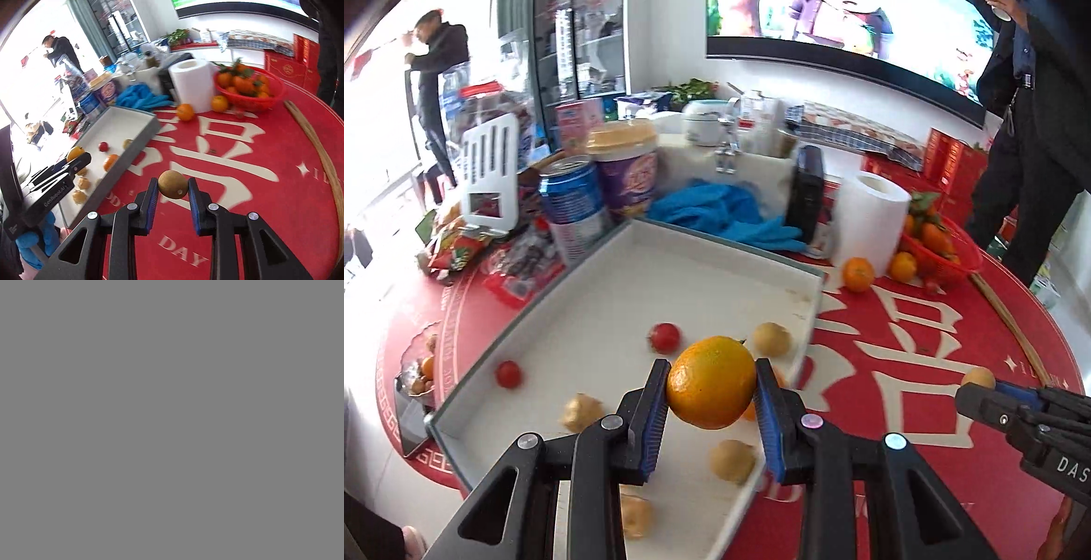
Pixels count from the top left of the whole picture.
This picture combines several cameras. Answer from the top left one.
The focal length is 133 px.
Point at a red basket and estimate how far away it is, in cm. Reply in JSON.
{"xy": [251, 101], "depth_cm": 19.3}
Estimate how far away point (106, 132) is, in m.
0.34
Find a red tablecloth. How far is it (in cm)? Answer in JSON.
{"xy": [247, 172], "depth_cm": 16.9}
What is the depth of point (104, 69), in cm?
166.5
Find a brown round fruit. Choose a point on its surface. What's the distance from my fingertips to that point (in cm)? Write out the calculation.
Where the fingertips would meet: pixel (174, 184), depth: about 12.9 cm
Brown round fruit: pixel (173, 187), depth: about 10.4 cm
Ahead = object depth - fingertip depth = 10.4 - 12.9 = -2.5 cm
Right of the fingertips: about -0.1 cm
Down from the fingertips: about -0.4 cm
Distance = sqrt(ahead^2 + right^2 + down^2) = sqrt((-2.5)^2 + (-0.1)^2 + (-0.4)^2) = 2.5 cm
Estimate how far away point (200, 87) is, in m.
0.23
